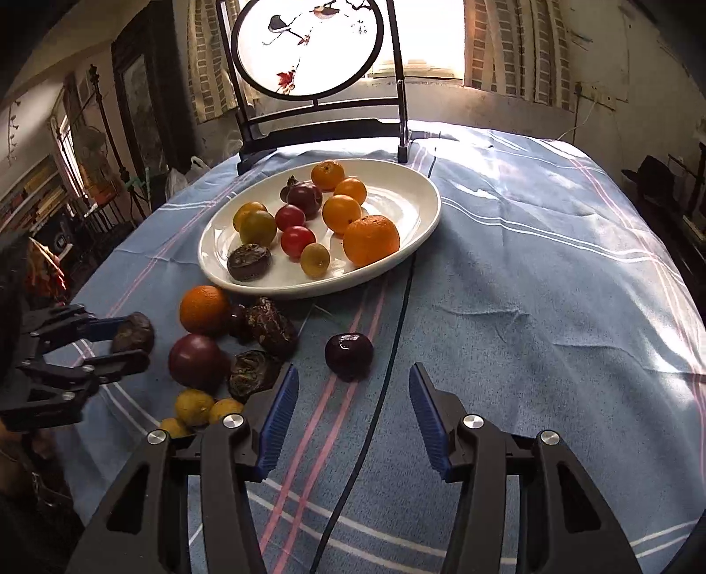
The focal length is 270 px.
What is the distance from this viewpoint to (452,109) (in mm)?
876

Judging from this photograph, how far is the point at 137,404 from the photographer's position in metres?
0.162

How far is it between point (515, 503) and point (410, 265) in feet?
0.643

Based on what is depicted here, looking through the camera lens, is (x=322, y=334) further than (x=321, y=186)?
No

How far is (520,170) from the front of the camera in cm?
36.4

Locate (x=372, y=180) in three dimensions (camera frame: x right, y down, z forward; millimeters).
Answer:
(22, -154, 325)

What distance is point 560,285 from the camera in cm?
19.1

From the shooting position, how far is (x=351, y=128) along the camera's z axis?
45.9 centimetres

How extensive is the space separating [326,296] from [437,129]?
543 millimetres

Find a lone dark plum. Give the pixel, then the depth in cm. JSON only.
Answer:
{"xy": [348, 355], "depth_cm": 15.7}

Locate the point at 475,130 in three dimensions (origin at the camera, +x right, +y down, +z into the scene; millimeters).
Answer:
(303, -430, 537)

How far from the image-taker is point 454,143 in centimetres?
46.8

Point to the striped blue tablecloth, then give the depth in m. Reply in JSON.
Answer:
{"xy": [551, 286], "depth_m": 0.191}

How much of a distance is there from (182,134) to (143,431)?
171.3cm

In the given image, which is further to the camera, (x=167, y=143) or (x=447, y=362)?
(x=167, y=143)

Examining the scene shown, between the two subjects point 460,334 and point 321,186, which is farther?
point 321,186

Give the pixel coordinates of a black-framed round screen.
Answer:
(308, 48)

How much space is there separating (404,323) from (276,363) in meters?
0.092

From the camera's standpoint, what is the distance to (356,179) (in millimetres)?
279

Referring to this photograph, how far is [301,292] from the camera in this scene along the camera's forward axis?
181 millimetres
